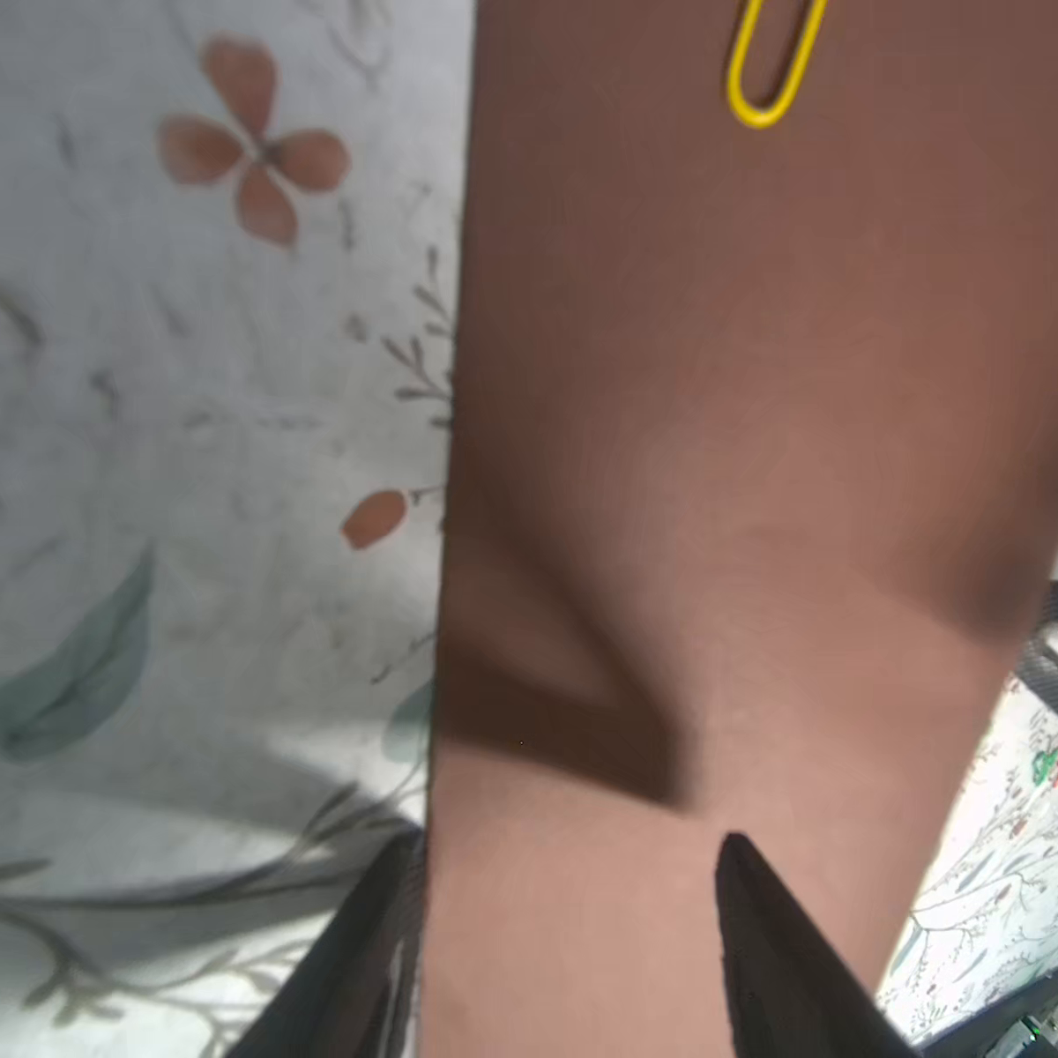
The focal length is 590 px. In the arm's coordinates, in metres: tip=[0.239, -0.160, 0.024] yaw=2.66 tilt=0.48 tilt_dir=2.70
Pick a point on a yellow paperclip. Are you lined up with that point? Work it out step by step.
Yellow paperclip: at (754, 115)
Where the gripper would land: (536, 814)
Error right in the image ~ 0.032 m
Error up in the image ~ 0.097 m
Image right, in the arm's axes = (cos(yaw), sin(yaw)) = (cos(2.66), sin(2.66)) = (-0.886, 0.463)
Image up, in the arm's axes = (-sin(yaw), cos(yaw)) = (-0.463, -0.886)
Move = error right * image right + error up * image up = 0.032 * (-0.886, 0.463) + 0.097 * (-0.463, -0.886) = (-0.073, -0.071) m
Goal = tip + move = (0.239, -0.160) + (-0.073, -0.071) = (0.166, -0.231) m
Distance to move = sqrt((-0.073)**2 + (-0.071)**2) = 0.102 m
Lined up (within 0.02 m)? 0.102 >= 0.02, so no
